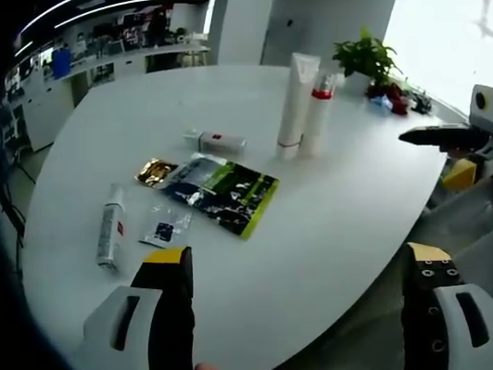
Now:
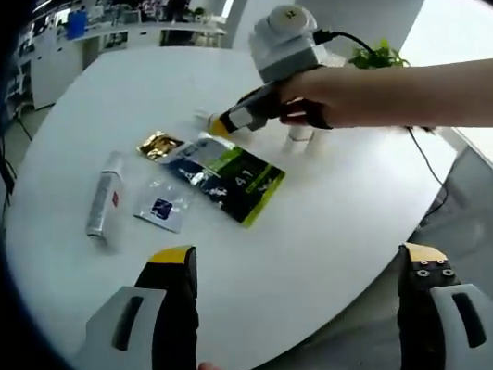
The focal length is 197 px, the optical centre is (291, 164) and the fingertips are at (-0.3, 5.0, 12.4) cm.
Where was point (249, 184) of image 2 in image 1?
[244, 196]
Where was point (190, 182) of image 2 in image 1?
[188, 203]
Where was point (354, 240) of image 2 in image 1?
[355, 238]
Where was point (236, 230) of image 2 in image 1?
[236, 243]
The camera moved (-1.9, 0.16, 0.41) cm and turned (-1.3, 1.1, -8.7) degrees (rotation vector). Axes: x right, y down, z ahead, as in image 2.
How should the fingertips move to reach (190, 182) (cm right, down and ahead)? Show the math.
Same point in image 1: (188, 203)
Lens distortion: too large to triangulate
Estimated depth ≈ 22.3 cm
Right of the camera ≈ -12.8 cm
Down from the camera ≈ 2.2 cm
Offset = (right, down, depth) − fingertips = (-12.8, 2.2, 22.3) − (-0.3, 5.0, 12.4) = (-12.5, -2.8, 9.9) cm
Between the fingers? no
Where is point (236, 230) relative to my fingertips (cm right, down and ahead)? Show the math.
Same point in image 1: (236, 243)
Lens distortion: too large to triangulate
Estimated depth ≈ 20.3 cm
Right of the camera ≈ -6.1 cm
Down from the camera ≈ 7.3 cm
Offset = (right, down, depth) − fingertips = (-6.1, 7.3, 20.3) − (-0.3, 5.0, 12.4) = (-5.8, 2.3, 7.9) cm
Between the fingers? no
